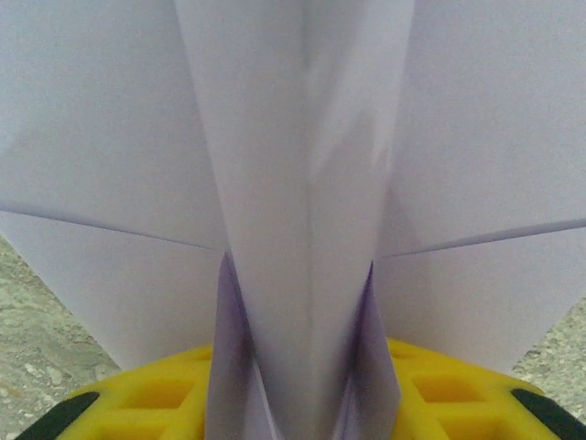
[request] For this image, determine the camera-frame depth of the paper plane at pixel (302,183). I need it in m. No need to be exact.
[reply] Depth: 0.08 m.
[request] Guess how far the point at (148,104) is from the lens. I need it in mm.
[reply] 76 mm from the camera.
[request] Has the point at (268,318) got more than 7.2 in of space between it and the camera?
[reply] no
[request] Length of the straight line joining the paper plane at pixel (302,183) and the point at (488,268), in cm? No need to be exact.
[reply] 5 cm
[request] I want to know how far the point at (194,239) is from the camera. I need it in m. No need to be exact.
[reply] 0.09 m.
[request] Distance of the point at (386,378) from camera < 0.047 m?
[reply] no
